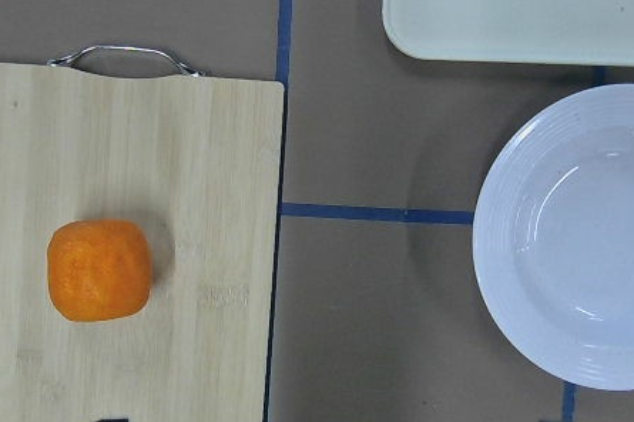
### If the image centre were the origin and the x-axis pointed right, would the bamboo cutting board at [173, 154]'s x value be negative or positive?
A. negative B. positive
A.

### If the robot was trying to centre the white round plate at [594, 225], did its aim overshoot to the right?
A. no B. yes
A.

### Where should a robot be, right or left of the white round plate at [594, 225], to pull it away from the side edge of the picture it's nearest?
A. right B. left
B.

